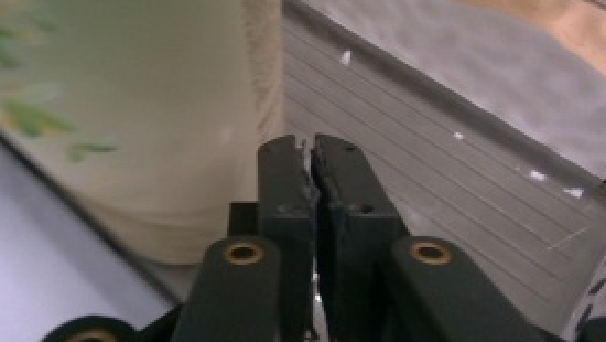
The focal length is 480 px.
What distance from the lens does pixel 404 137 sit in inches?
8.53

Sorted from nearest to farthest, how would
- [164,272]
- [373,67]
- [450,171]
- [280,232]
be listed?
1. [280,232]
2. [164,272]
3. [450,171]
4. [373,67]

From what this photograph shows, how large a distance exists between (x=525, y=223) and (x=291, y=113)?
10.8 centimetres

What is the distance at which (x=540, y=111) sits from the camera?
0.668ft

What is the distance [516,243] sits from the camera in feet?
0.652

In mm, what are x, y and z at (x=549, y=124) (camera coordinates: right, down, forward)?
(102, -19, 206)

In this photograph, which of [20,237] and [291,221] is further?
[20,237]

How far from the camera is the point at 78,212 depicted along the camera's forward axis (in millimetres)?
199

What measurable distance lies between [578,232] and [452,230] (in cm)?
4.9

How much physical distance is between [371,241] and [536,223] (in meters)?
0.148

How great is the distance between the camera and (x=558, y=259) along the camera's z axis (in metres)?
0.197

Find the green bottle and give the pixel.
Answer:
(95, 49)

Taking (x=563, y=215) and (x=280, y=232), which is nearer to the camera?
(x=280, y=232)

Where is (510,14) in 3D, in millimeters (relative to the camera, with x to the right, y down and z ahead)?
(75, -57, 178)

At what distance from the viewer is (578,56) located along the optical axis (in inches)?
6.87

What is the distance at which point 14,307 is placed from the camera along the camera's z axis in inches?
7.17

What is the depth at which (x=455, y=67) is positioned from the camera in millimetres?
216

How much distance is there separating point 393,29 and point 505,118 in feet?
0.209
